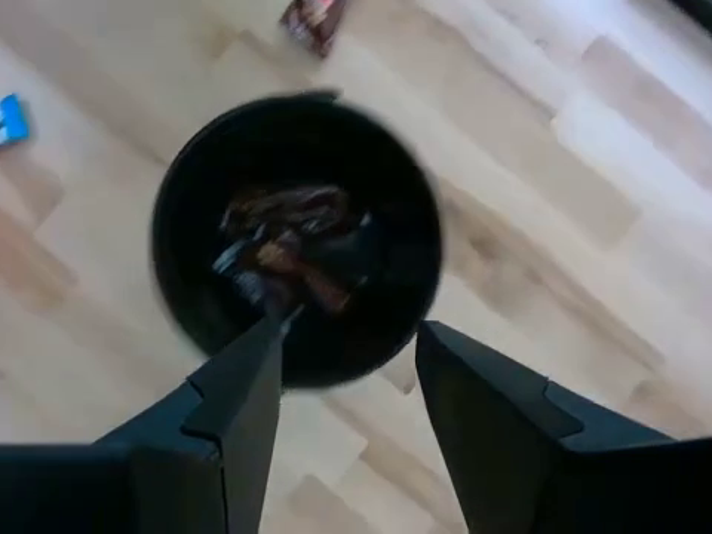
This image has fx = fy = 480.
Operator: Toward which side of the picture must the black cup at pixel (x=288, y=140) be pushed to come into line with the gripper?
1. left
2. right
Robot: 2
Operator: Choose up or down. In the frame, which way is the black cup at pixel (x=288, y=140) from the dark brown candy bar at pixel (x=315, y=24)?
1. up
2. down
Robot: 2
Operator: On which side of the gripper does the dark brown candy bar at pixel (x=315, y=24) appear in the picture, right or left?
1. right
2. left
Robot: 2
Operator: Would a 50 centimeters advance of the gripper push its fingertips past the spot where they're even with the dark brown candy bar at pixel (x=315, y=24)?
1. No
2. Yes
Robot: 2
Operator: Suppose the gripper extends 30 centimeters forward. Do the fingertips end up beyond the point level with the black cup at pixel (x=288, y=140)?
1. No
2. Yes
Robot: 2
